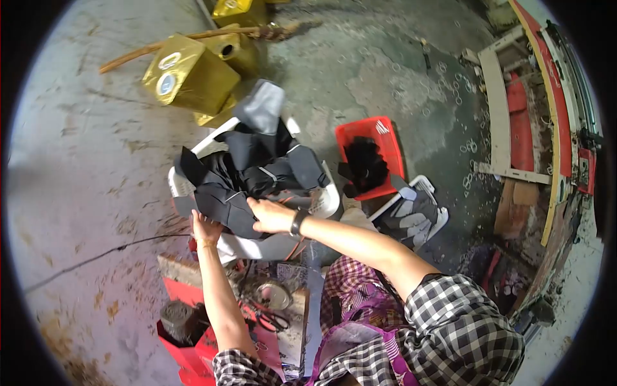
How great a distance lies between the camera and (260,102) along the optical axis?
418 mm

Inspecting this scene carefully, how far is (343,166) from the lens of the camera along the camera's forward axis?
97.5 centimetres

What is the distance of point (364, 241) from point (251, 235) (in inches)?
11.14

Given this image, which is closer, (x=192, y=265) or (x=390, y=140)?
(x=192, y=265)

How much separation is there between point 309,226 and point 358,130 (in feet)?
2.572

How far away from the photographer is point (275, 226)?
0.375m

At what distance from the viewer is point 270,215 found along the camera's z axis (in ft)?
1.239

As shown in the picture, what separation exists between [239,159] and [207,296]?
0.355 m

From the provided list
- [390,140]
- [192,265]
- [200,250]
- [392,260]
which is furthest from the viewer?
[390,140]

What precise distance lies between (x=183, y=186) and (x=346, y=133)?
806mm

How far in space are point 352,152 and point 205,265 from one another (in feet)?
2.846

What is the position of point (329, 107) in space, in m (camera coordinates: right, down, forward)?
(0.112, -0.466, 1.017)

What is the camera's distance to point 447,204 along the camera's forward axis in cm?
105.6

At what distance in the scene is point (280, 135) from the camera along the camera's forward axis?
0.475 meters

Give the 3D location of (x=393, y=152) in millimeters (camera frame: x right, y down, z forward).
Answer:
(436, -206, 938)

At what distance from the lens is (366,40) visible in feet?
2.921

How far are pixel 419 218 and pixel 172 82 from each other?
1.283 metres

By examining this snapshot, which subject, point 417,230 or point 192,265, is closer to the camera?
point 192,265

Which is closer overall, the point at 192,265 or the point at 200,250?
the point at 200,250

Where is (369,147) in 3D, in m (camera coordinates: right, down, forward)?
(0.327, -0.248, 1.028)

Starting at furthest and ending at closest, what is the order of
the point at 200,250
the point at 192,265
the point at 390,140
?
the point at 390,140, the point at 192,265, the point at 200,250

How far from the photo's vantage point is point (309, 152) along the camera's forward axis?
46.3cm

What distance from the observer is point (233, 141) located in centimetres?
49.1
